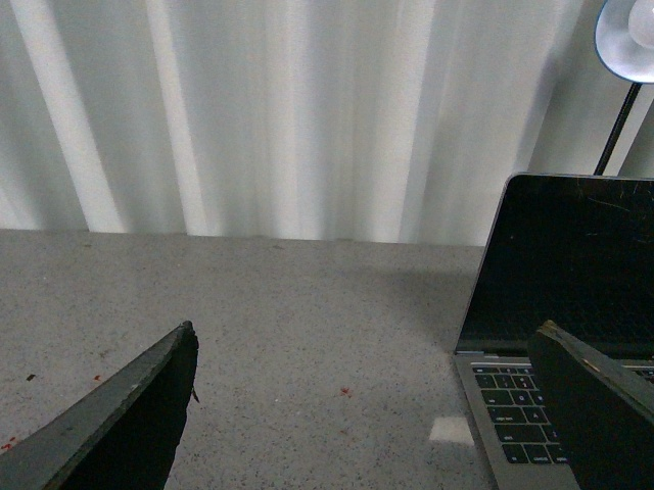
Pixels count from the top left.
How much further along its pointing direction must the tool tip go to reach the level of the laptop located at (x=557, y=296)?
It's 236 mm.
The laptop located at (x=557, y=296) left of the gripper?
nope
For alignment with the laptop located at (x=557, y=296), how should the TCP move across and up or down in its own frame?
The gripper should go 213 mm right and 162 mm down.
